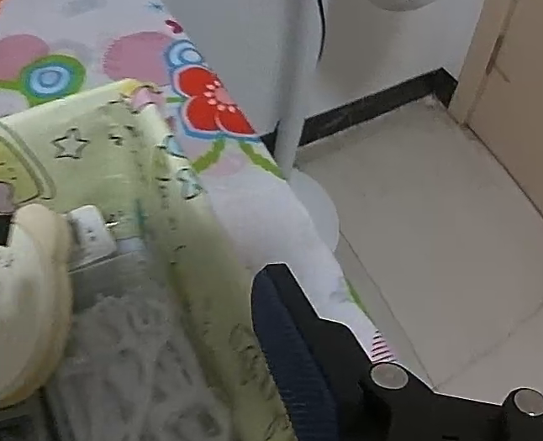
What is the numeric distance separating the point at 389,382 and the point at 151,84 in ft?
0.936

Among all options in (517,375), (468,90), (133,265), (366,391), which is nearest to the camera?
(366,391)

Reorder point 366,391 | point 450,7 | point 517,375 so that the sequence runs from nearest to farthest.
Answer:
1. point 366,391
2. point 517,375
3. point 450,7

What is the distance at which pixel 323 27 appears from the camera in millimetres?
694

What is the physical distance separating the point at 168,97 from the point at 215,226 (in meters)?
0.185

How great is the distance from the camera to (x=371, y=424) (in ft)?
0.270

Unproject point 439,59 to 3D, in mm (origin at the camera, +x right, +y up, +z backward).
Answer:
(462, 395, -1276)

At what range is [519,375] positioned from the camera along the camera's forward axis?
3.330 feet

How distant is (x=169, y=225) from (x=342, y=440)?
11.8cm

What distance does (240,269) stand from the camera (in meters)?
0.152

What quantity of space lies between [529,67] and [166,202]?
45.22 inches

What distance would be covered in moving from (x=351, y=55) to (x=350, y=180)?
0.972ft

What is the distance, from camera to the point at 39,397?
0.189 metres

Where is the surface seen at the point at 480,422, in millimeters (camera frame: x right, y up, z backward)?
(40, -37, -84)

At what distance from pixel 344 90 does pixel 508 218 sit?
1.751 feet

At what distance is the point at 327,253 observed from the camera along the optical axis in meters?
0.272

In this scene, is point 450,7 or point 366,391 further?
point 450,7

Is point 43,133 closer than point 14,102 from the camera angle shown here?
Yes

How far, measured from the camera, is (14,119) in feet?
0.570

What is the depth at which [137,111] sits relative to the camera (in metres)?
0.185

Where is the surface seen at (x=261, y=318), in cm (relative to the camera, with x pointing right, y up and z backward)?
(-0.1, -2.2, -11.5)

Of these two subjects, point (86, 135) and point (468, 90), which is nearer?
point (86, 135)

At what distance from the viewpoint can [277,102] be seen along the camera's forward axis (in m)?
1.042
